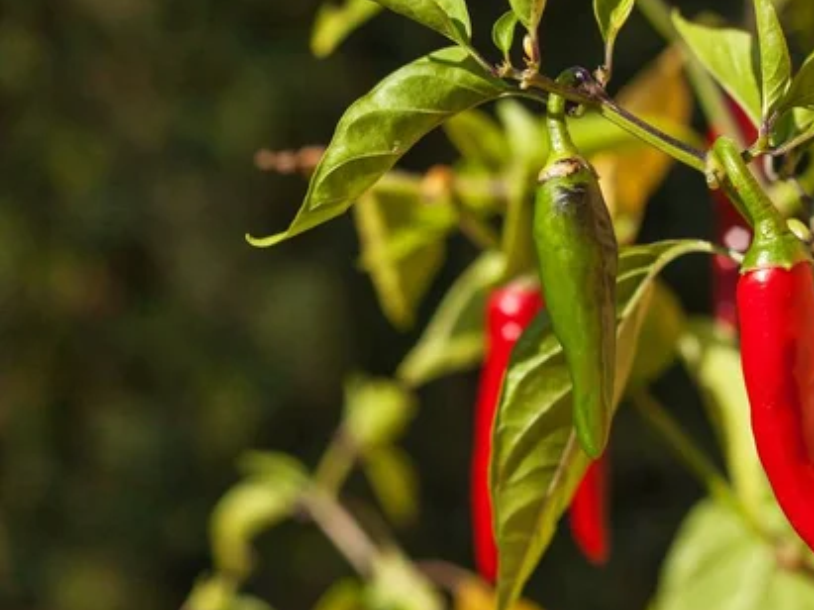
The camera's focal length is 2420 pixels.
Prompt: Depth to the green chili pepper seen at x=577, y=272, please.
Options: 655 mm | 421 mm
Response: 421 mm

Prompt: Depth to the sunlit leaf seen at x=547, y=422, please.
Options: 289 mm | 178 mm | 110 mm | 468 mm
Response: 468 mm

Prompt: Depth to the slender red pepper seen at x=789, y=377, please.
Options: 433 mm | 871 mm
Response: 433 mm

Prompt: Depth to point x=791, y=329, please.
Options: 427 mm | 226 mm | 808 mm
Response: 427 mm

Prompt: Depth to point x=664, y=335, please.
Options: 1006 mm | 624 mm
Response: 624 mm

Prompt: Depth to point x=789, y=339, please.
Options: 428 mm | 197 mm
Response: 428 mm

